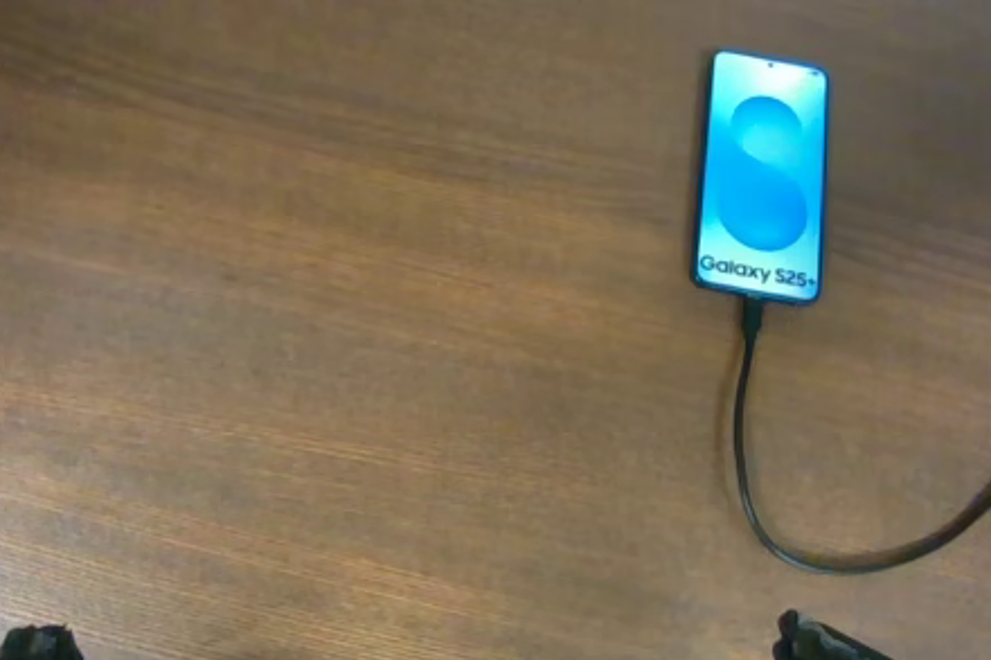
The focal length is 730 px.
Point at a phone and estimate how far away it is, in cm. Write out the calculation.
Pixel: (764, 161)
Edge pixels: (703, 173), (822, 182)
Apparent size = √((822 - 703)² + (182 - 173)²) = 119 px
True size ≈ 7.2 cm
Depth = focal length × true size / apparent size = 730 × 7.2 / 119 = 44.2 cm
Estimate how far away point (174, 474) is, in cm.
37.0
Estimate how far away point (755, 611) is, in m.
0.385
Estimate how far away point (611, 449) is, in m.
0.395
